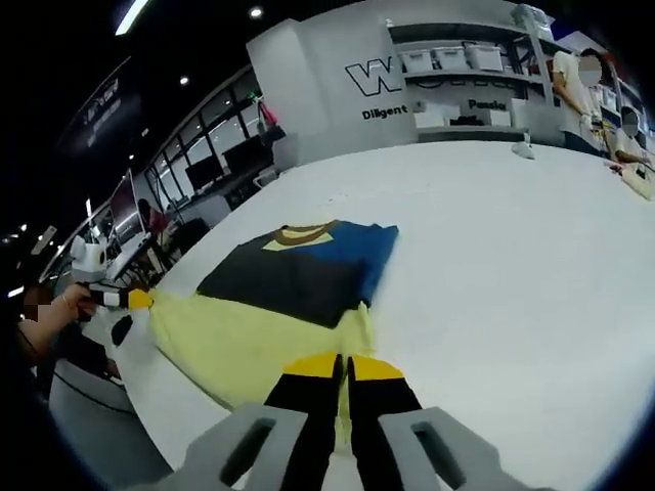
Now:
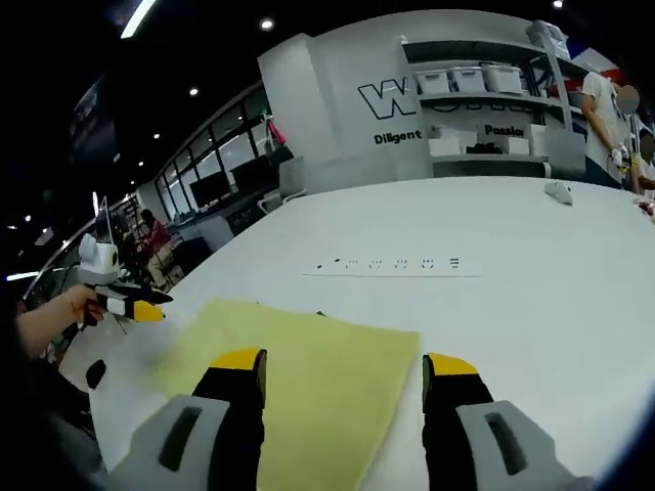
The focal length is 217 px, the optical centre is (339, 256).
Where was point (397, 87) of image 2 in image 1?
[383, 66]
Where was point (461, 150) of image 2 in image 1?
[444, 123]
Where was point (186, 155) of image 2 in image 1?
[175, 144]
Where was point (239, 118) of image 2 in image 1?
[227, 102]
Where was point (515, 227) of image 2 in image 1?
[478, 170]
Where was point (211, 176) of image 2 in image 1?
[202, 161]
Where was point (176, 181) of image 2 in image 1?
[167, 170]
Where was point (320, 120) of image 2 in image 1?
[310, 99]
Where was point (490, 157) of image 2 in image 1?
[473, 128]
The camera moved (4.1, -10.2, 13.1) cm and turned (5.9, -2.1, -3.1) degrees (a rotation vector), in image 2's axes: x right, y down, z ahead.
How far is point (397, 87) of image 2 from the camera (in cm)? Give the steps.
Same point in image 1: (383, 66)
Lens distortion: too large to triangulate
Depth ~ 175.9 cm
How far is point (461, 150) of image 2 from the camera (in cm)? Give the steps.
Same point in image 1: (444, 123)
Lens distortion: too large to triangulate
Depth ~ 151.2 cm
